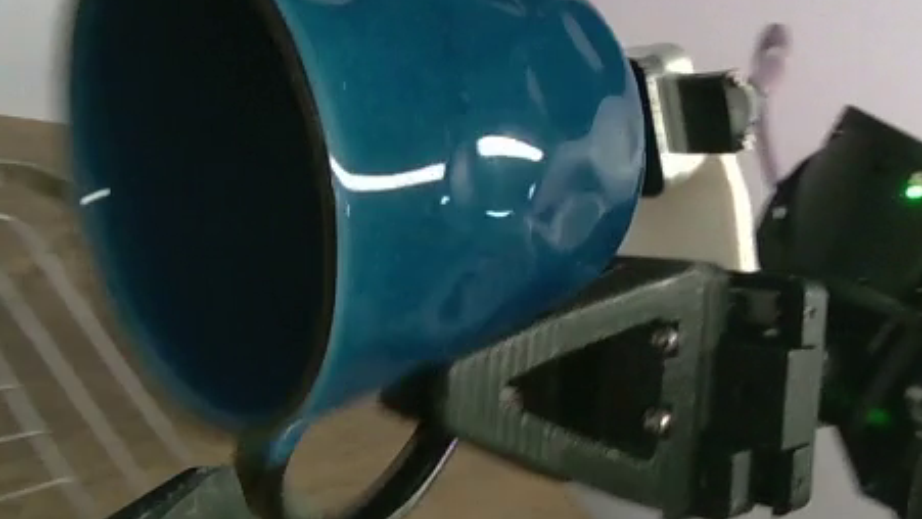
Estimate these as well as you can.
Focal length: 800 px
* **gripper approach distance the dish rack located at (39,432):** 26.2cm
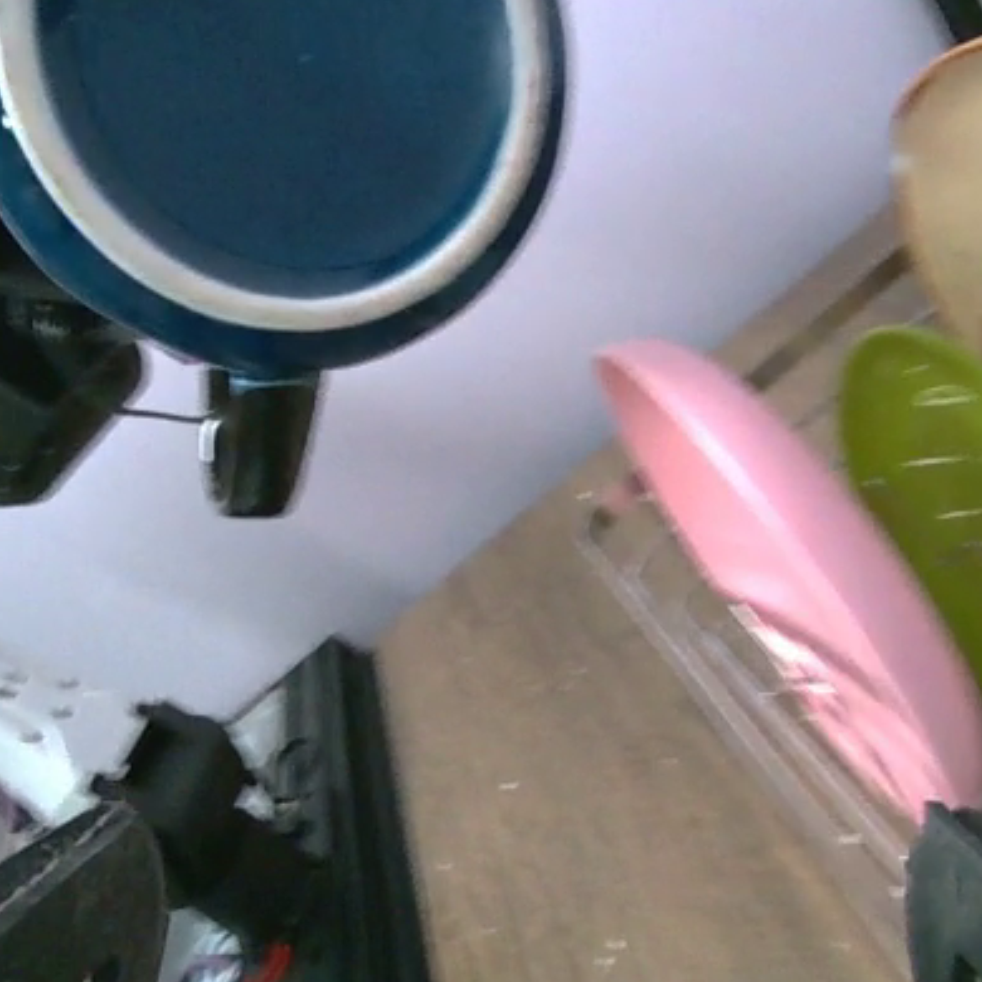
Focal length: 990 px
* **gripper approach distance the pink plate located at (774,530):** 15.5cm
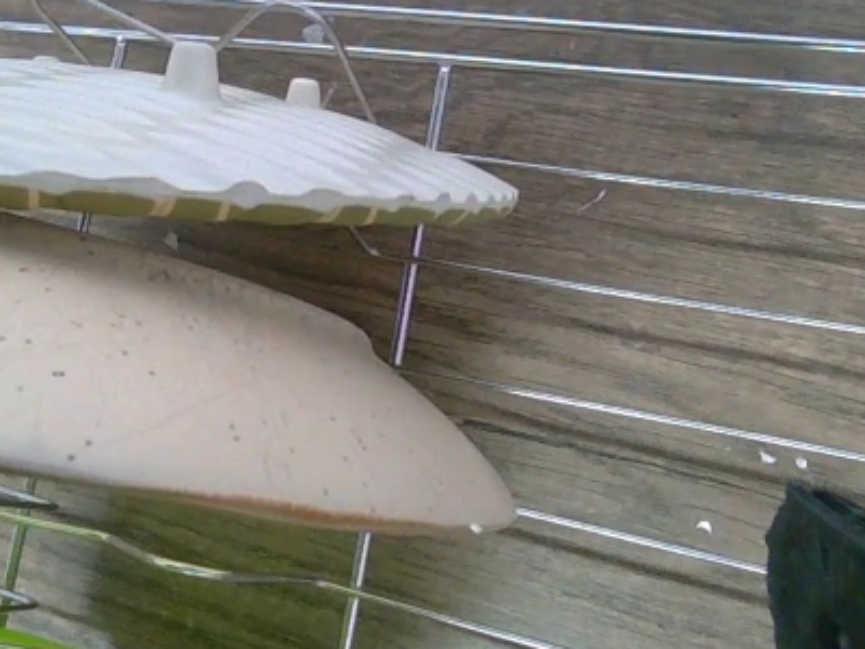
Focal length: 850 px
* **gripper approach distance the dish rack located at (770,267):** 13.5cm
